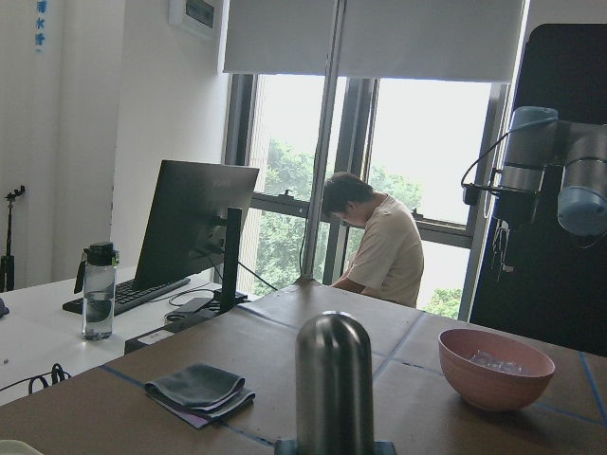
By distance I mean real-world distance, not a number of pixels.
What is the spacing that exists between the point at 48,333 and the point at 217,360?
1.662ft

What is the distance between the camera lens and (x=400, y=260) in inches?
76.02

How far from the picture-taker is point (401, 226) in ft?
6.282

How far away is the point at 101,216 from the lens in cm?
223.7

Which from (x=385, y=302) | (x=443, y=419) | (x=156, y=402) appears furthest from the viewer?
(x=385, y=302)

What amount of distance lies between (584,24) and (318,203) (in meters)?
1.544

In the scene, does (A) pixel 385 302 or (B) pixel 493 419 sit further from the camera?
(A) pixel 385 302

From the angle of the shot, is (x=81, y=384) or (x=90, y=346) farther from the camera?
(x=90, y=346)

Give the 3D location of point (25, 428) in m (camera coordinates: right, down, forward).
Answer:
(-0.363, 0.259, 0.570)

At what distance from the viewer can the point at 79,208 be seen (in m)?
2.284

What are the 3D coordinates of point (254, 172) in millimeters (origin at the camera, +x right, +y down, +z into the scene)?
(-162, -187, 1444)

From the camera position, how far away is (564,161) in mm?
755

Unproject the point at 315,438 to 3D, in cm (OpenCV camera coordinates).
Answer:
(0.3, 6.1, 12.8)

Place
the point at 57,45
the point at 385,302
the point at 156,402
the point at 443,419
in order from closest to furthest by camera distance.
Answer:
1. the point at 156,402
2. the point at 443,419
3. the point at 385,302
4. the point at 57,45

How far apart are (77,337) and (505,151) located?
1029 mm

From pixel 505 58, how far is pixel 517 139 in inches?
67.35

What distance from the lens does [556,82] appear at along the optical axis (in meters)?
1.993

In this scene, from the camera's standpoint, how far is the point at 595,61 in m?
1.926

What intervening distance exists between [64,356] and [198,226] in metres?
0.439

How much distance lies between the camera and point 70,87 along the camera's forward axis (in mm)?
2185

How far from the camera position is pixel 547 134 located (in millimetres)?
765

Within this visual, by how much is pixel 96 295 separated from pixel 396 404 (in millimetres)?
721

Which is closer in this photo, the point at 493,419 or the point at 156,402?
the point at 156,402
